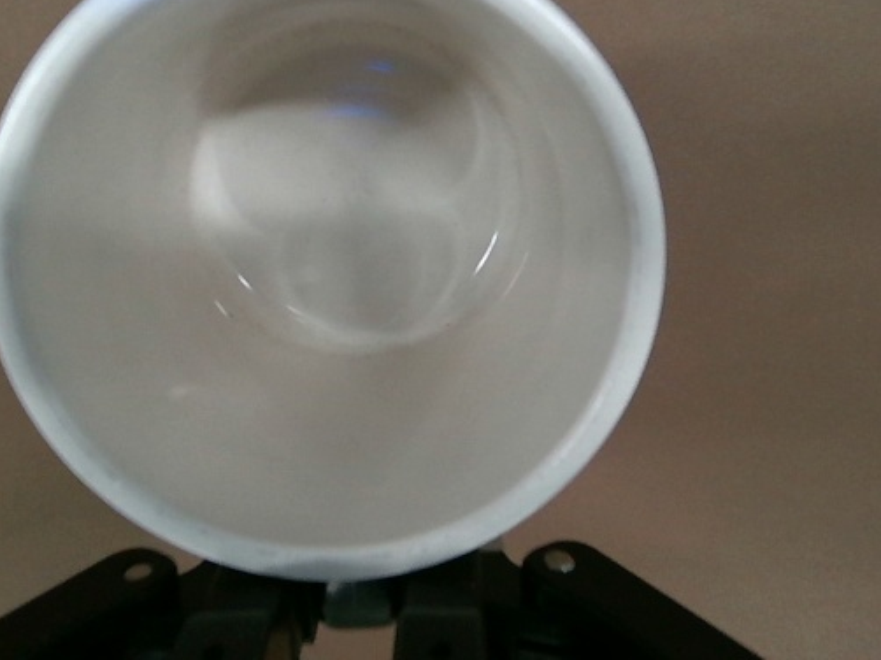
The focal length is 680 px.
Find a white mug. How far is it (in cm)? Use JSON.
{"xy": [323, 225], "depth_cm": 17.3}
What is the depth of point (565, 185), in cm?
13.4
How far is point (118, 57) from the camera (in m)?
0.108
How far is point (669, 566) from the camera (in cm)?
25.0
